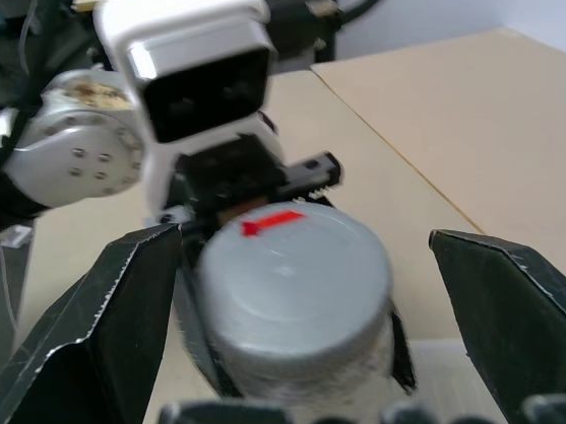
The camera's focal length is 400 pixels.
- shallower of the point at (132, 11) and the point at (482, 345): The point at (482, 345).
- 3D dist the point at (522, 230) to the point at (272, 252): 34 centimeters.
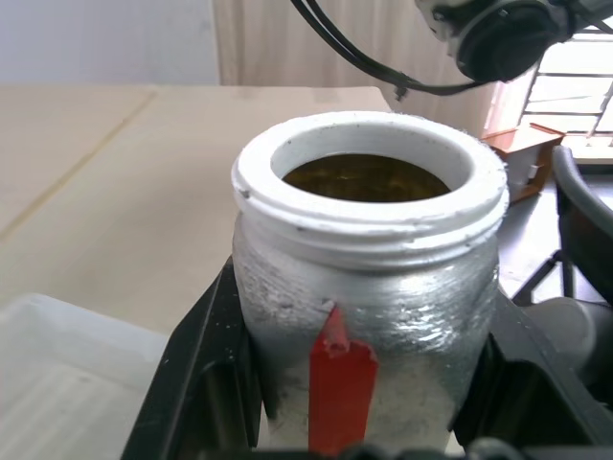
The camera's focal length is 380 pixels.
- shallower of the point at (304, 149) and the point at (260, 69): The point at (304, 149).
- 3D dist the point at (494, 389) to the point at (260, 69): 106 centimeters.
